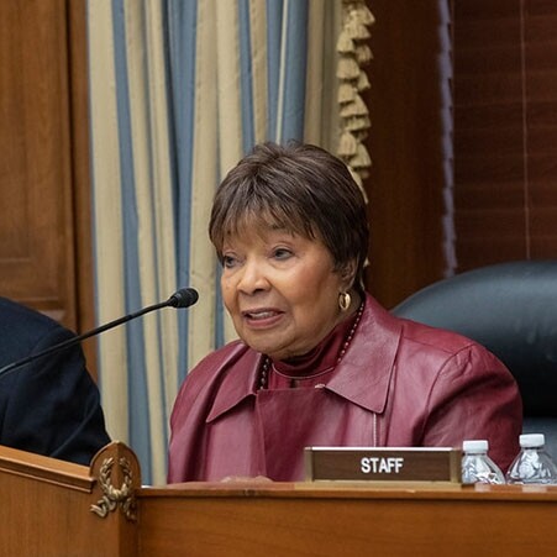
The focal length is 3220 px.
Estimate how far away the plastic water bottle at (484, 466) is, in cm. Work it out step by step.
Edge pixels: (461, 478), (505, 478)
Real span ≈ 5.1 cm
Span in pixels = 505 − 461 = 44 px
Depth = focal length × real span / span in pixels = 3220 × 5.1 / 44 = 373.2 cm
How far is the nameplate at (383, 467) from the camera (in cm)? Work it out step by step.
Edge pixels: (304, 463), (461, 465)
Real span ≈ 15.4 cm
Span in pixels = √((461 − 304)² + (465 − 463)²) = 157 px
Depth = focal length × real span / span in pixels = 3220 × 15.4 / 157 = 315.8 cm
